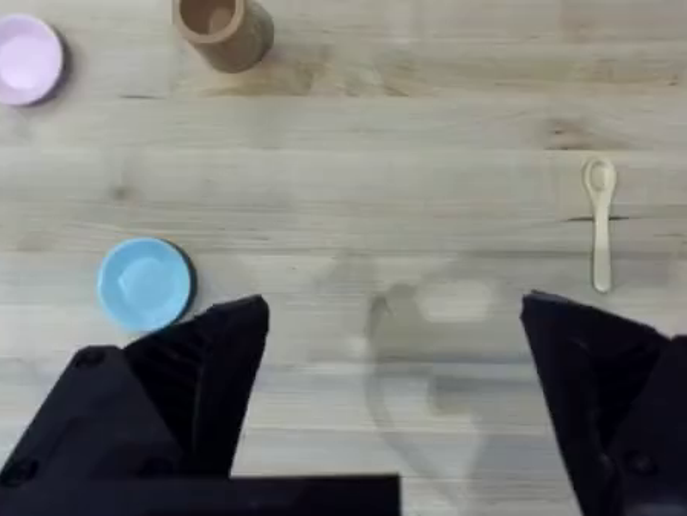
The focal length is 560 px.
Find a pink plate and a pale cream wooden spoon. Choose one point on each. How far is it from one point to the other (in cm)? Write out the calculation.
Pink plate: pixel (19, 52), depth ≈ 48.6 cm
Pale cream wooden spoon: pixel (600, 178), depth ≈ 46.7 cm
Gap in the image plane ≈ 51.1 cm
Depth gap = 48.6 - 46.7 = 1.9 cm
Straight-line distance = sqrt(gap in the image plane^2 + depth gap^2) = sqrt(51.1^2 + 1.9^2) = 51.1 cm
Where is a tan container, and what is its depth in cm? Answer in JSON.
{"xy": [225, 28], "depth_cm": 45.6}
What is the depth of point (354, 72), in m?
0.479
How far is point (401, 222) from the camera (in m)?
0.472
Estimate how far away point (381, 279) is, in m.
0.471
